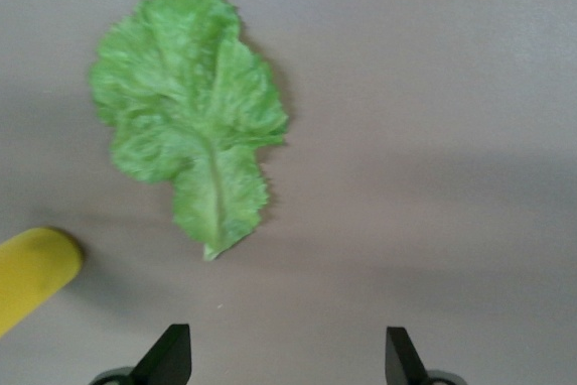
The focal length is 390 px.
Q: As seen by the hand camera, should the hand move up or down to line up on the lettuce?
A. up B. down
A: A. up
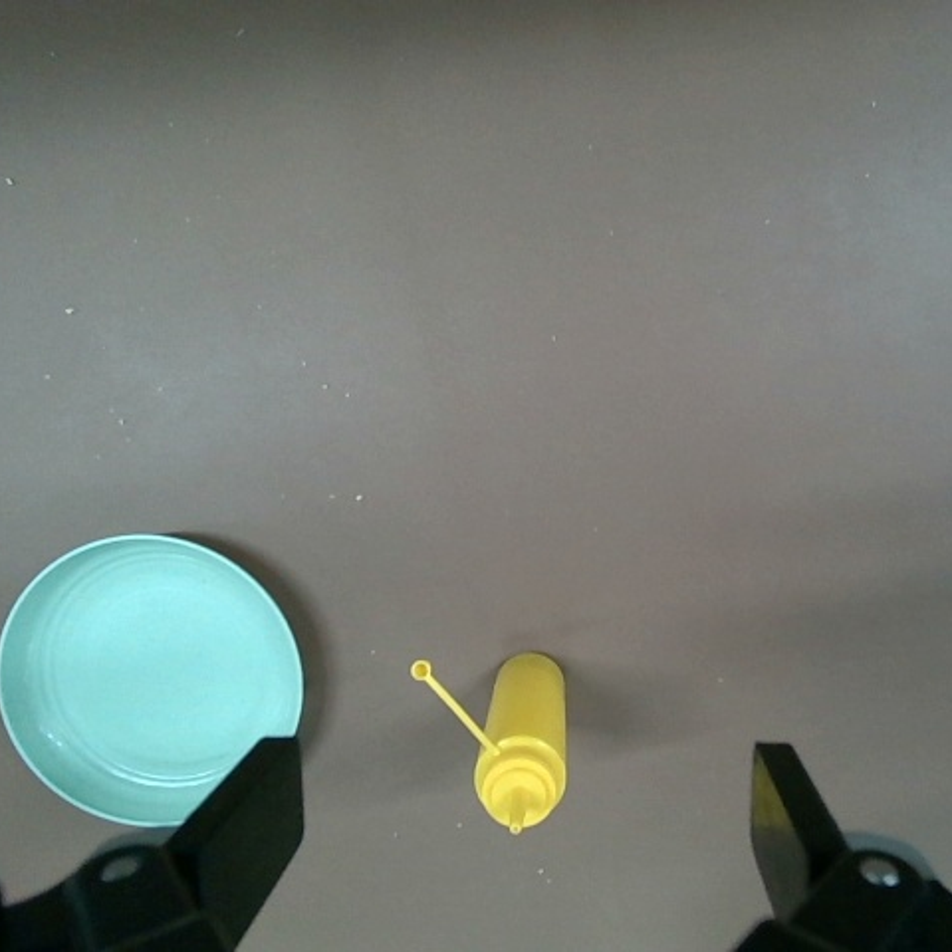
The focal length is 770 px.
Q: As seen by the hand camera, should the hand move up or down to line up on the yellow squeeze bottle?
A. up B. down
A: B. down
